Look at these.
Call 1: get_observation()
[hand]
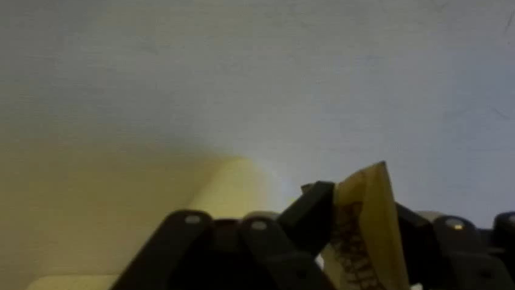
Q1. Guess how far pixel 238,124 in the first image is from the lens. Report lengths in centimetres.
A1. 32.5 cm

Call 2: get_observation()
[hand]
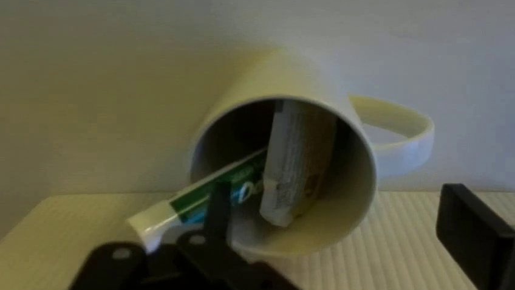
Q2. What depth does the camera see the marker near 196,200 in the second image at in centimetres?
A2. 17.7 cm

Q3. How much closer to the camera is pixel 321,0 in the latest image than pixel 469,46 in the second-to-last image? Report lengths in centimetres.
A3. 3.9 cm

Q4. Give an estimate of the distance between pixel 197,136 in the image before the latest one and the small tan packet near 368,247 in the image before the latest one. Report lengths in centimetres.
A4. 21.2 cm

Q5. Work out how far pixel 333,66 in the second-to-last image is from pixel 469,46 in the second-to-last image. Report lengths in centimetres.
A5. 9.0 cm

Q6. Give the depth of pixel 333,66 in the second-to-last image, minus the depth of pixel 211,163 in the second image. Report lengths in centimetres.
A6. 9.6 cm

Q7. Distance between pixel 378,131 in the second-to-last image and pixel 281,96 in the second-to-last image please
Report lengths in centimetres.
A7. 7.4 cm

